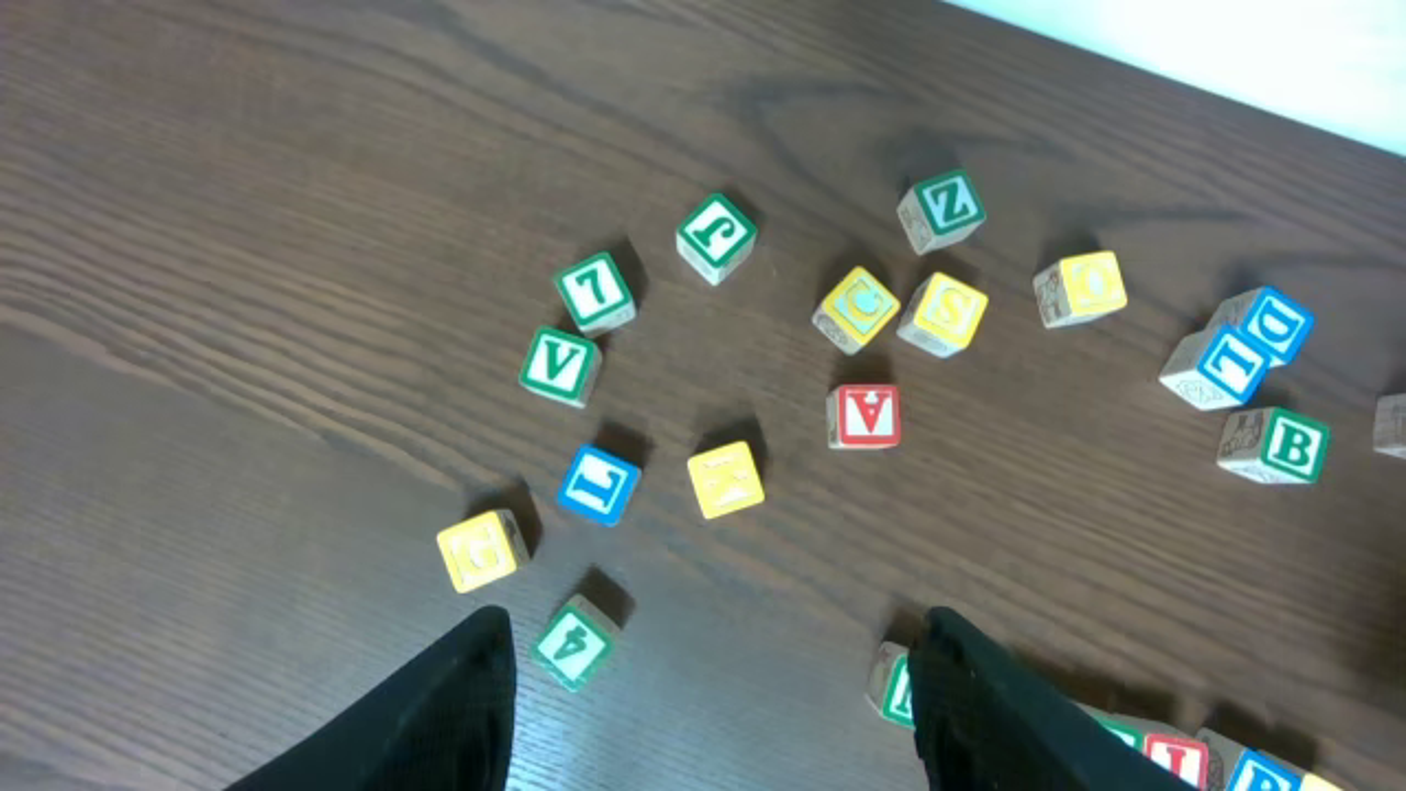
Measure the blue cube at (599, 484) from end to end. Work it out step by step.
True size: about 3.0 cm
Opposite edges: (585, 515), (612, 457)
Apparent size = sqrt((612 - 585)^2 + (515 - 457)^2) = 64 px
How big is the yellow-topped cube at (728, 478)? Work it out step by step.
True size: about 3.1 cm
Opposite edges: (695, 490), (757, 469)
Apparent size = sqrt((757 - 695)^2 + (490 - 469)^2) = 65 px
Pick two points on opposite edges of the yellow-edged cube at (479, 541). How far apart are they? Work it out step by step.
True size: about 3.1 cm
Opposite edges: (470, 518), (495, 579)
Apparent size = sqrt((495 - 470)^2 + (579 - 518)^2) = 66 px
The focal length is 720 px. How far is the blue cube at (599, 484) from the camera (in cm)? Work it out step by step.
Depth = focal length * true size / apparent size = 720 * 3.0 / 64 = 33.8 cm
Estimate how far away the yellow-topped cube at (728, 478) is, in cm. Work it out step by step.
Depth = focal length * true size / apparent size = 720 * 3.1 / 65 = 34.3 cm
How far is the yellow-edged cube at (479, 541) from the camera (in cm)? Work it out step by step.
Depth = focal length * true size / apparent size = 720 * 3.1 / 66 = 33.8 cm
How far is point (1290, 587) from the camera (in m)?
0.37
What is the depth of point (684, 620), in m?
0.36
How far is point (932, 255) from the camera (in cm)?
38.9
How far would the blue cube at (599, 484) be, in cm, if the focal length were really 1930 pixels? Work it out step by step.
Depth = focal length * true size / apparent size = 1930 * 3.0 / 64 = 90.5 cm
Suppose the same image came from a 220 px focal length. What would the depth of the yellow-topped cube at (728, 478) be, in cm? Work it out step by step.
Depth = focal length * true size / apparent size = 220 * 3.1 / 65 = 10.5 cm
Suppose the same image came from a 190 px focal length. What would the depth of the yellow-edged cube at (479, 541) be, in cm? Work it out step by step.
Depth = focal length * true size / apparent size = 190 * 3.1 / 66 = 8.9 cm
